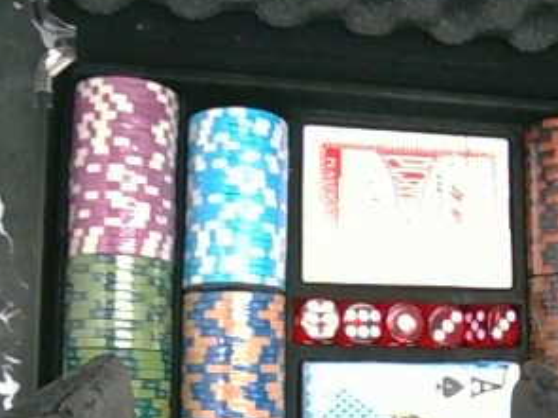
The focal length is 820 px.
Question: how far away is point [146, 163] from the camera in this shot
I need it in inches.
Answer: 12.1

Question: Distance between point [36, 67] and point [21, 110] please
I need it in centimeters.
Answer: 2.0

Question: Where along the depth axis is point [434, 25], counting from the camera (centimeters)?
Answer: 33.5

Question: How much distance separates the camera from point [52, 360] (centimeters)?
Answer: 30.7

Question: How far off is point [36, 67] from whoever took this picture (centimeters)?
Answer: 35.8

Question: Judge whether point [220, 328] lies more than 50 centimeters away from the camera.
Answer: no

